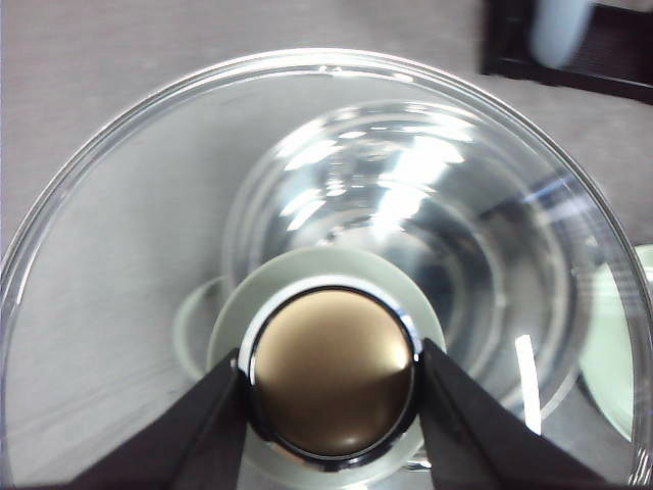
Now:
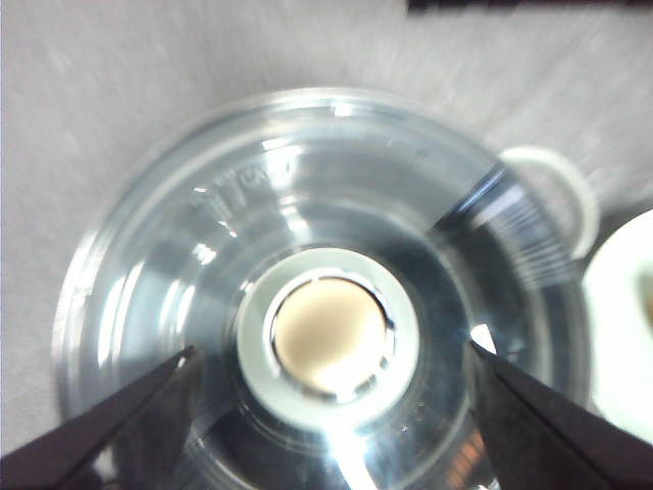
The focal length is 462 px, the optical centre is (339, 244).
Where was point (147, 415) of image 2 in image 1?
on the gripper
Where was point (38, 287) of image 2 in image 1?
[160, 212]
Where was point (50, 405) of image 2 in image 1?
[152, 304]
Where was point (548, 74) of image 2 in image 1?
[578, 136]
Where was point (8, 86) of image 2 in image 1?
[164, 60]
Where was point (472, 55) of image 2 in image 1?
[522, 111]
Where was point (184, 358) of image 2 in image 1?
on the gripper
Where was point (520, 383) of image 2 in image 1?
on the gripper
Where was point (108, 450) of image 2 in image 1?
on the gripper
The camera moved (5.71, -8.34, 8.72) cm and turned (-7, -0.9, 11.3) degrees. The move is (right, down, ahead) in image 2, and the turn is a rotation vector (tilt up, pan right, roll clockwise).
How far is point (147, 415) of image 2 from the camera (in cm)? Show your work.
Same point in image 1: it moves with the camera, so can't triangulate
Depth ≈ 9.3 cm
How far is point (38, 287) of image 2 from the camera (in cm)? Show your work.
Same point in image 1: (160, 212)
Lens distortion: small
With the camera's turn undone = (160, 212) rotated by (7, 0.9, -11.3) degrees = (158, 191)
Parallax in x = 158 − 38 = 120 px
Pixels from centre = 158 − 339 = -181 px
Depth = (focal length × move right − pixels from centre × move ahead) ÷ parallax = (462 × 5.71 − (-181) × 8.72) ÷ 120 = (2638.02 − (-1578.32)) ÷ 120 = 4216.34 ÷ 120 = 35.1 cm
